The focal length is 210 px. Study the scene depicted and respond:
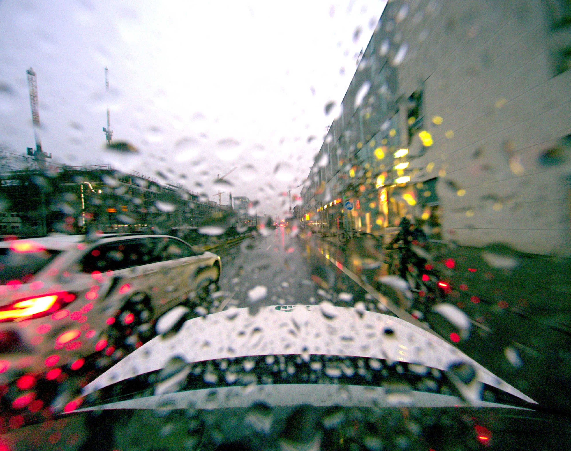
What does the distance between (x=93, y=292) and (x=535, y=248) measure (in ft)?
37.2

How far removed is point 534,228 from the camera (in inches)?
281

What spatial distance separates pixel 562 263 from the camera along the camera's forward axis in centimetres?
644

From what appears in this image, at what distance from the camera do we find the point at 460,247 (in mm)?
10190

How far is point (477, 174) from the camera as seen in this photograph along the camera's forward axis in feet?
29.9

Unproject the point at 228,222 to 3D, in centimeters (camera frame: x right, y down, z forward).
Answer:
(-1262, -45, 4432)

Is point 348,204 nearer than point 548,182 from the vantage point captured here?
No

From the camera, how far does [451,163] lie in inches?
412

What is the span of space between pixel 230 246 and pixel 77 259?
1434 centimetres

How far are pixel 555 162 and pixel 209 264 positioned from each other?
1048 cm

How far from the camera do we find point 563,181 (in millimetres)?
6336

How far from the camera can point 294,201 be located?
4250 centimetres

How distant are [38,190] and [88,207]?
8945mm

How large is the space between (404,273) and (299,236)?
39.0 metres

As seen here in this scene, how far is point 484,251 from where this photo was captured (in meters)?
8.98

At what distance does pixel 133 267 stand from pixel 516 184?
37.3 feet

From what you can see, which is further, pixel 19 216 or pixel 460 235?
pixel 19 216

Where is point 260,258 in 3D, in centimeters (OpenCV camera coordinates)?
(-141, 163, 1033)

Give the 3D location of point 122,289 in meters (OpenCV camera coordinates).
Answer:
(-2.02, 0.78, 2.58)

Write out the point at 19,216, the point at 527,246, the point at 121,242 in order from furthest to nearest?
the point at 19,216, the point at 527,246, the point at 121,242

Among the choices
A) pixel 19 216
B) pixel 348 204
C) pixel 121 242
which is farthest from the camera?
pixel 19 216

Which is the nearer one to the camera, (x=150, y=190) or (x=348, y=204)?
(x=348, y=204)

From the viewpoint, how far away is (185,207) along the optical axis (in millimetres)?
24621
